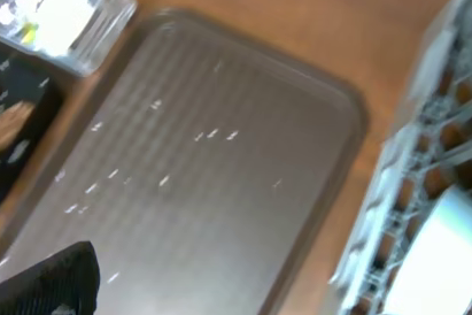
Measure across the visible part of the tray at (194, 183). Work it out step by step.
Real size: about 30.0 cm
Opposite edges: (64, 142), (299, 261)
Size in the image = sqrt((299 - 64)^2 + (261 - 142)^2) = 263 px
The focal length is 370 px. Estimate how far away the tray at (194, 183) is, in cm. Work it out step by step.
Distance = focal length * real size / size in the image = 370 * 30.0 / 263 = 42.2 cm
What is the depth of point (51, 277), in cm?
7.2
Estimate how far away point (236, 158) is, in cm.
41.5
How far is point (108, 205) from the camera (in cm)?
40.9
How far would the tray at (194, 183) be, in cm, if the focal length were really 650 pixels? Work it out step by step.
Distance = focal length * real size / size in the image = 650 * 30.0 / 263 = 74.1 cm
